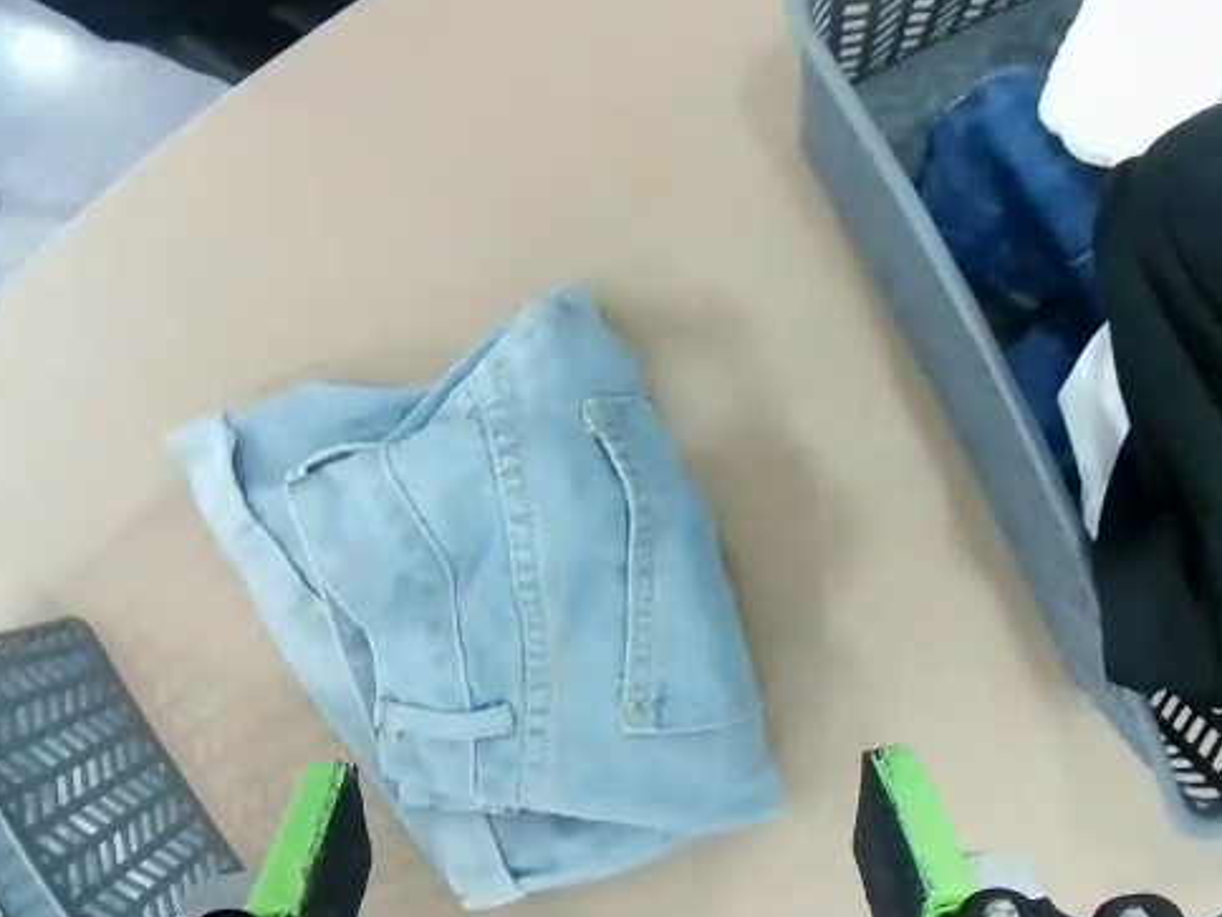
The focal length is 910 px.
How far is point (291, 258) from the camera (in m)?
0.390
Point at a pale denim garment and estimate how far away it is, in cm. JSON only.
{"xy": [475, 557], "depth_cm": 33.1}
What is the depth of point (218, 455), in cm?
36.3
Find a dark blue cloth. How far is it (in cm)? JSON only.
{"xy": [1013, 203], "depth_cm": 26.6}
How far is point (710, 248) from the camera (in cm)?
36.2
